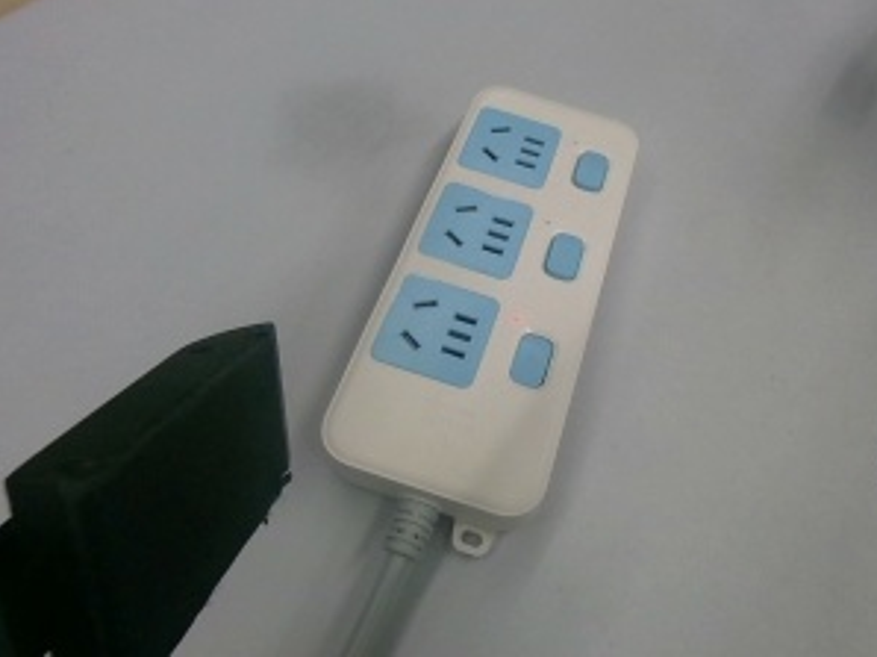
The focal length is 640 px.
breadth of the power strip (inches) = 2.7
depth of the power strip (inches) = 8.5
